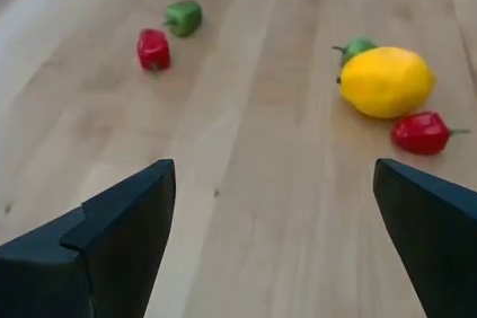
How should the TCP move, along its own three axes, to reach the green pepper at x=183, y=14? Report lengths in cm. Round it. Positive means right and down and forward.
(-7, -3, 26)
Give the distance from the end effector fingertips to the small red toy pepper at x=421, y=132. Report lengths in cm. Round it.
19
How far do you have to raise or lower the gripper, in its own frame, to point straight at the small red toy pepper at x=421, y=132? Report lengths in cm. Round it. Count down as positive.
4
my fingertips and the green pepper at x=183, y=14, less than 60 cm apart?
yes
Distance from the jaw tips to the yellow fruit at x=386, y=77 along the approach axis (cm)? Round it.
16
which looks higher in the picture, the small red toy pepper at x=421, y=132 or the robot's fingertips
the small red toy pepper at x=421, y=132
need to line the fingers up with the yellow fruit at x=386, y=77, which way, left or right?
right
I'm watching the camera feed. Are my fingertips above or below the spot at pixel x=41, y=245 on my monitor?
above
